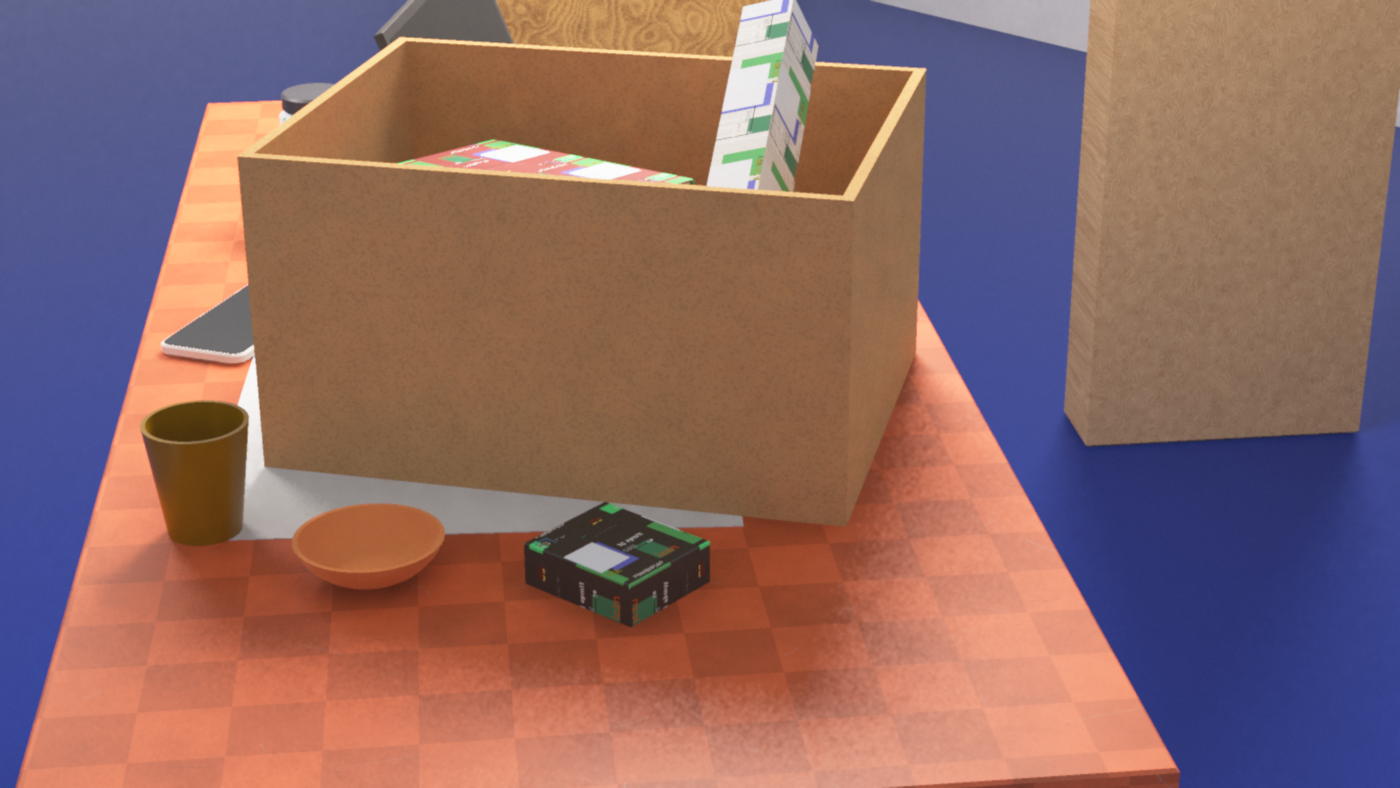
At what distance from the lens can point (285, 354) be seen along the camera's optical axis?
153.5 centimetres

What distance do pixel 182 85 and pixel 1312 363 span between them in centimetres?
277.3

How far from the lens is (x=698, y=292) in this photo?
1.447m

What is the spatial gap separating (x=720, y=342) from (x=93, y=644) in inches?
16.56

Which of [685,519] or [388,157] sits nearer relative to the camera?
[685,519]

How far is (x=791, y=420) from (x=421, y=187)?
10.86 inches

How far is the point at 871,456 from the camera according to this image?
5.155 ft

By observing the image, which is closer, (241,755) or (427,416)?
(241,755)

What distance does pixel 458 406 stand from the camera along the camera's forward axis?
4.985 ft

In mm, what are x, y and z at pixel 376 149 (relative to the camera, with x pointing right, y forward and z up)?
(-237, 1704, 179)

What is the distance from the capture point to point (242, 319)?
179.9 cm

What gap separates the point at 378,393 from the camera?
1530 mm

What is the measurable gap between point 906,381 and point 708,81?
0.865 ft

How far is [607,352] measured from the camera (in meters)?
1.478

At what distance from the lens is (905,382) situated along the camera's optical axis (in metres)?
1.703

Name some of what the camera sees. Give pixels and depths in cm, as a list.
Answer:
- bowl (368, 544): 145.8 cm
- box (617, 563): 138.2 cm

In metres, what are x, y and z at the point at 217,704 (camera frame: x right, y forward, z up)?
(-0.269, 1.293, -0.173)

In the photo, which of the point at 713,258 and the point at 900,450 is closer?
the point at 713,258
